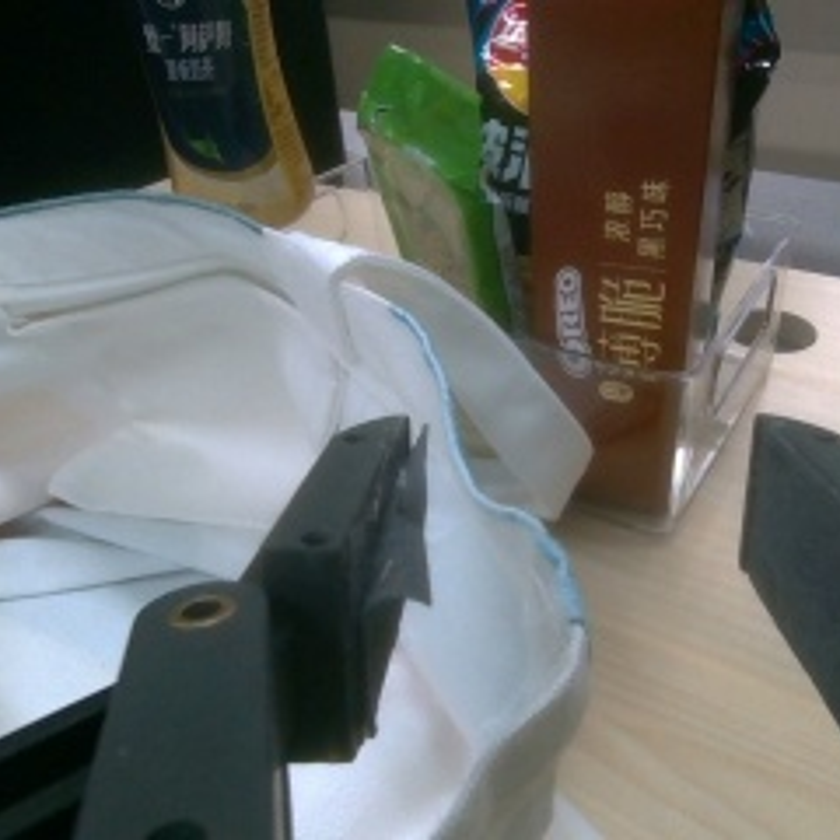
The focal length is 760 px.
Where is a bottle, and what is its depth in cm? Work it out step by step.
Location: (236, 145)
Edges: (162, 124), (288, 95)
Apparent span = √((288 - 162)² + (124 - 95)²) = 129 px
Actual span ≈ 5.1 cm
Depth = focal length · actual span / apparent span = 760 · 5.1 / 129 = 30.0 cm
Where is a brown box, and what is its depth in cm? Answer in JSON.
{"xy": [631, 57], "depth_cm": 20.6}
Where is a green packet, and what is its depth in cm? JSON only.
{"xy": [421, 106], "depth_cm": 27.5}
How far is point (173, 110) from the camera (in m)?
0.30
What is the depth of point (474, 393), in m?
0.20
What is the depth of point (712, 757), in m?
0.23
